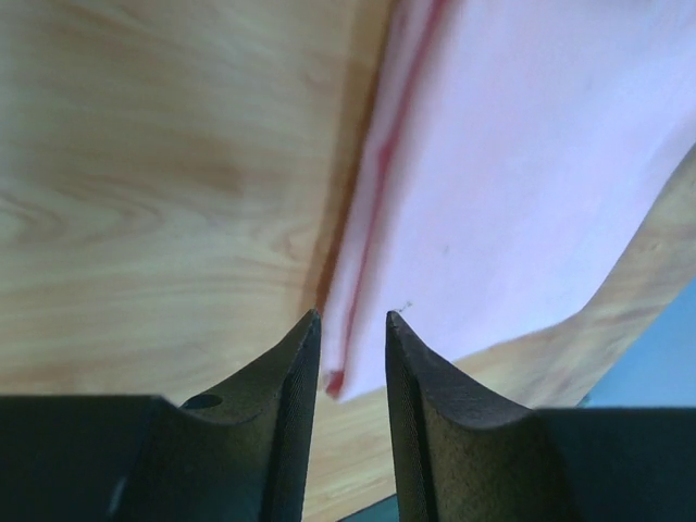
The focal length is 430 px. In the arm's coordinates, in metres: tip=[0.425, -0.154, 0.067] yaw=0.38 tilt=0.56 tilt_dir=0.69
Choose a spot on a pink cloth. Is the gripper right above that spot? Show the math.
Pink cloth: at (533, 127)
Going straight down, the gripper lands at: (288, 240)
Offset right in the picture ≈ 0.099 m
Offset up in the picture ≈ 0.043 m
Picture right, in the arm's axes = (cos(yaw), sin(yaw)) = (cos(0.38), sin(0.38)) = (0.929, 0.371)
Picture up, in the arm's axes = (-sin(yaw), cos(yaw)) = (-0.371, 0.929)
Move = offset right × picture right + offset up × picture up = 0.099 × (0.929, 0.371) + 0.043 × (-0.371, 0.929) = (0.076, 0.077) m
New position = tip + move = (0.425, -0.154) + (0.076, 0.077) = (0.501, -0.077) m
Length of the move = √(0.076² + 0.077²) = 0.108 m
Lined up (within 0.02 m)? 0.108 ≥ 0.02, so no
